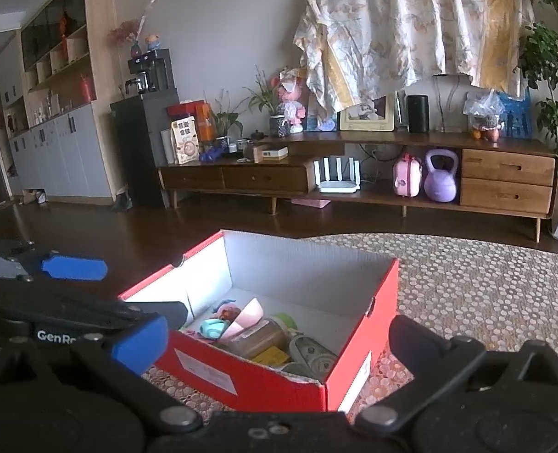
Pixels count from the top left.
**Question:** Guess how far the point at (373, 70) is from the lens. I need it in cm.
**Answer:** about 170.9 cm

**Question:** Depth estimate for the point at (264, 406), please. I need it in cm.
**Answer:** about 29.3 cm

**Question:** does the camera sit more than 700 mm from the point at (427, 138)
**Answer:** yes

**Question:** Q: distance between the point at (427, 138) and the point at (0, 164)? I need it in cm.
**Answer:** about 566.1 cm

